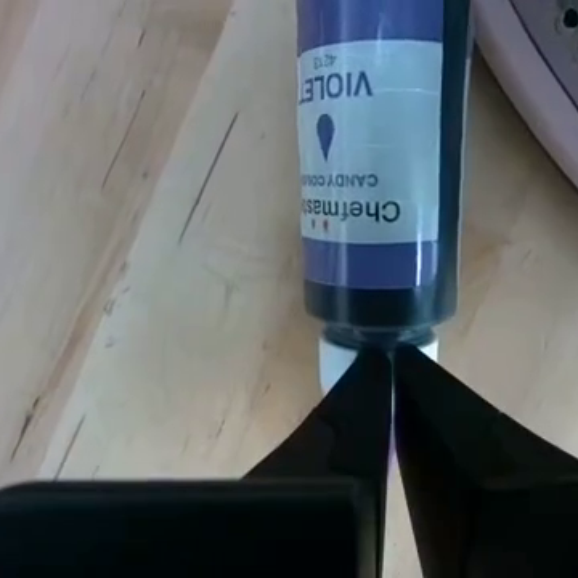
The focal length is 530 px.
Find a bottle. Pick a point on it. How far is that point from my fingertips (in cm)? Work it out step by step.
Where the fingertips would meet: pixel (400, 374), depth ≈ 10.9 cm
Bottle: pixel (382, 61), depth ≈ 9.2 cm
Ahead = object depth - fingertip depth = 9.2 - 10.9 = -1.7 cm
Right of the fingertips ≈ -0.5 cm
Down from the fingertips ≈ -5.8 cm
Total distance = √(ahead² + right² + down²) = √((-1.7)² + (-0.5)² + (-5.8)²) = 6.1 cm
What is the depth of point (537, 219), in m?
0.14
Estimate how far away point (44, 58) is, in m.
0.13
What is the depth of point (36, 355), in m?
0.13
